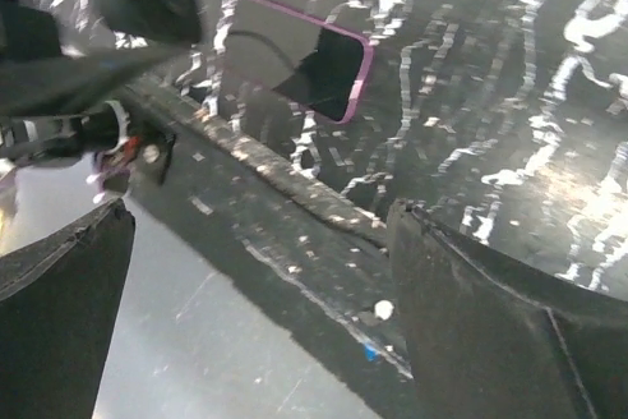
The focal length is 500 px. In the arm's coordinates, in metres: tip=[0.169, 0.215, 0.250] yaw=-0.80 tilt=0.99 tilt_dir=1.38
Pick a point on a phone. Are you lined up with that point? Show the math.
Phone: pixel (284, 50)
Where the gripper would land if lowered vertically: (501, 143)
Error right in the image ≈ -0.181 m
Error up in the image ≈ 0.067 m
Image right, in the arm's axes = (cos(yaw), sin(yaw)) = (cos(-0.80), sin(-0.80)) = (0.697, -0.717)
Image up, in the arm's axes = (-sin(yaw), cos(yaw)) = (0.717, 0.697)
Move = error right * image right + error up * image up = -0.181 * (0.697, -0.717) + 0.067 * (0.717, 0.697) = (-0.078, 0.176) m
Target = tip + move = (0.169, 0.215) + (-0.078, 0.176) = (0.091, 0.391) m
Length of the move = sqrt((-0.078)^2 + 0.176^2) = 0.193 m
Lined up (within 0.02 m)? 0.193 >= 0.02, so no
